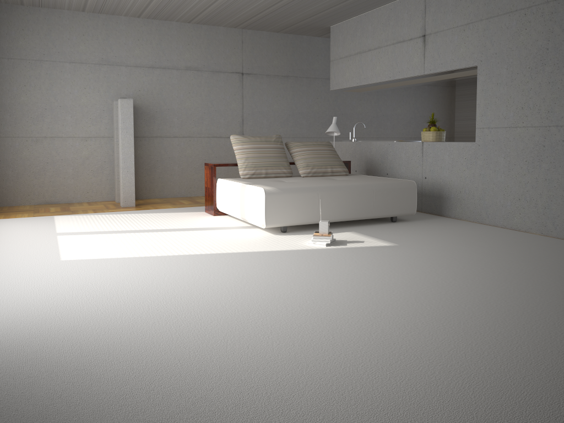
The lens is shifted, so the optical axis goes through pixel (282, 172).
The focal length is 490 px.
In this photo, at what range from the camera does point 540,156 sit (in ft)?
17.4

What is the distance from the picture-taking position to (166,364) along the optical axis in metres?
2.26

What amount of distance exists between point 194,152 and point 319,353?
6.94 metres

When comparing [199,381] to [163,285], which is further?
[163,285]

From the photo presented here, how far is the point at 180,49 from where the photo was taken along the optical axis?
8.74m

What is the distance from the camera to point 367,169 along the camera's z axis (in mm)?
8165

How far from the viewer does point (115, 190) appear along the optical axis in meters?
8.18

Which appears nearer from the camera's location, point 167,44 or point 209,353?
point 209,353

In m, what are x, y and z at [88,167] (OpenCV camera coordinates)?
(-3.25, -0.08, 8.17)

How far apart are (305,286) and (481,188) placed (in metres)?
3.51

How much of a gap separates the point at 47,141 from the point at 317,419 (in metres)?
7.36

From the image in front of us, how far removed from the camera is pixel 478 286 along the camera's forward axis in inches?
137

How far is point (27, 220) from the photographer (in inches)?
249

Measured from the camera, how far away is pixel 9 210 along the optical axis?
727 cm

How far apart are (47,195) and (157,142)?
6.53 ft

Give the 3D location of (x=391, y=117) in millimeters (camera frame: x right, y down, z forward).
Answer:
(2463, -1244, 10915)

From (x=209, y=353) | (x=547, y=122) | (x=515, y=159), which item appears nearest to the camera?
(x=209, y=353)

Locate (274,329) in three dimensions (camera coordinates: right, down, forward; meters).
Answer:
(-0.04, 0.86, 2.68)

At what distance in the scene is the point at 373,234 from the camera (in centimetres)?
535

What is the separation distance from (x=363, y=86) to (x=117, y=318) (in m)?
6.40

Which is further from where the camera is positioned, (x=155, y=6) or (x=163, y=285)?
(x=155, y=6)

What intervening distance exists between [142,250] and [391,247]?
7.80 feet

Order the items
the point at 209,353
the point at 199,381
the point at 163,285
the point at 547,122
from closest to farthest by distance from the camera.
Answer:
1. the point at 199,381
2. the point at 209,353
3. the point at 163,285
4. the point at 547,122
